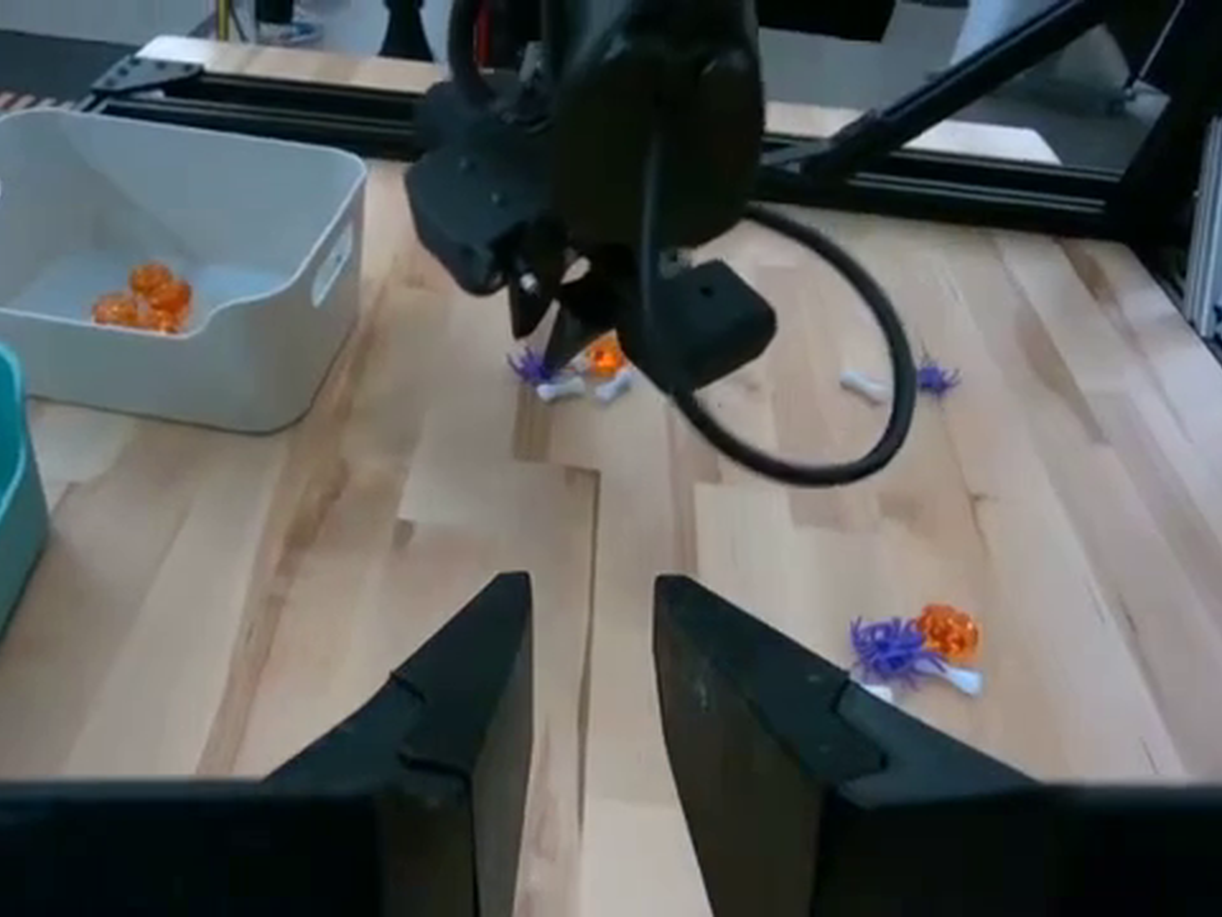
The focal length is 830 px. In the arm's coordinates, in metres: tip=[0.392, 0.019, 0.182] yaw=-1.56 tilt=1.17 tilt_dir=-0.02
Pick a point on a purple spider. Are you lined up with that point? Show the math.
Purple spider: at (897, 658)
Going straight down, the gripper lands: below the picture
Offset right in the picture ≈ 0.148 m
Offset up in the picture ≈ 0.115 m
Picture right, in the arm's axes = (cos(yaw), sin(yaw)) = (cos(-1.56), sin(-1.56)) = (0.011, -1.000)
Picture up, in the arm's axes = (-sin(yaw), cos(yaw)) = (1.000, 0.011)
Move = offset right × picture right + offset up × picture up = 0.148 × (0.011, -1.000) + 0.115 × (1.000, 0.011) = (0.117, -0.147) m
Target = tip + move = (0.392, 0.019) + (0.117, -0.147) = (0.509, -0.128) m
Length of the move = √(0.117² + (-0.147)²) = 0.188 m
Lined up (within 0.02 m)? 0.188 ≥ 0.02, so no
